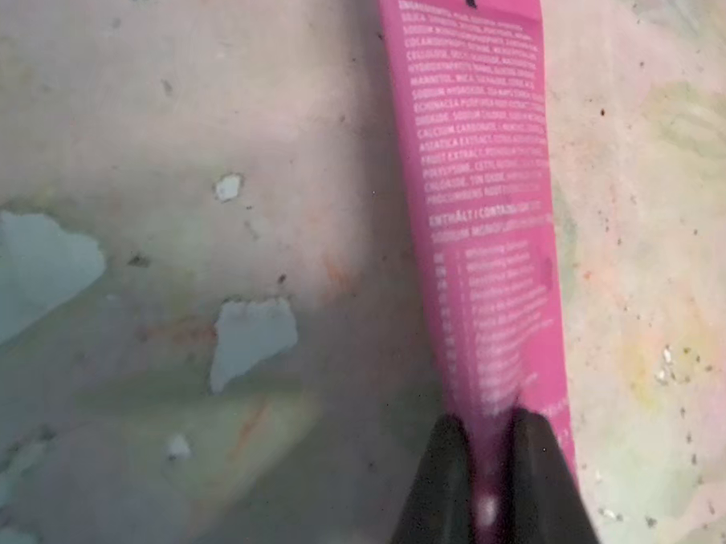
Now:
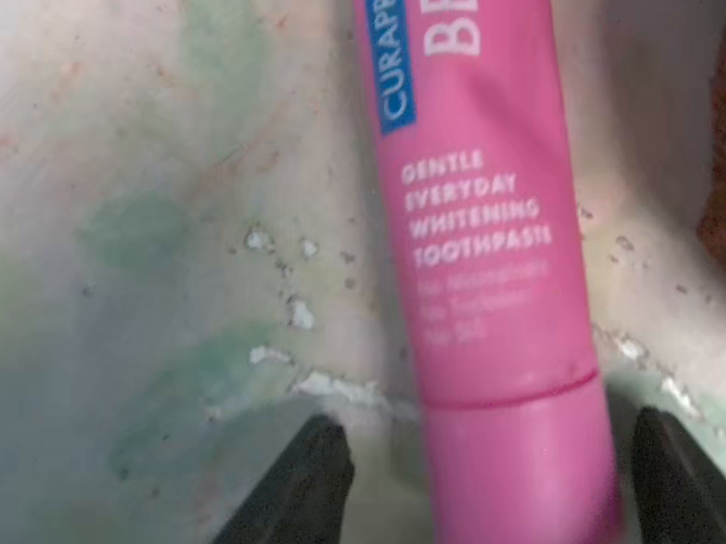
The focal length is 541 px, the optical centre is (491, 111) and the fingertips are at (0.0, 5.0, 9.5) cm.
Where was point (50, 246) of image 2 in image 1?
[354, 408]
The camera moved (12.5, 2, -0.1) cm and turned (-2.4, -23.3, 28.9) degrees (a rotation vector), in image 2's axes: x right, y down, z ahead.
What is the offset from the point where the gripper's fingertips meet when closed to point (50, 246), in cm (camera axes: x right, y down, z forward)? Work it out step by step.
Match in image 1: (354, 408)
Lens distortion: small
Corrected for the turn = (354, 408) rotated by (2.4, 23.3, -28.9) degrees = (727, 364)
Shift in x = 727 - 50 = 677 px
Pixels from centre = 727 - 491 = 236 px
Depth = (focal length * move right - pixels from centre * move ahead) / shift = (541 * 12.5 - 236 * (-0.1)) / 677 = (6762.5 - (-23.6)) / 677 = 6786.1 / 677 = 10.0 cm
Right of the camera ~ -8.1 cm
Down from the camera ~ 2.3 cm
Offset = (right, down, depth) - fingertips = (-8.1, 2.3, 10.0) - (0.0, 5.0, 9.5) = (-8.1, -2.7, 0.5) cm
Between the fingers? no
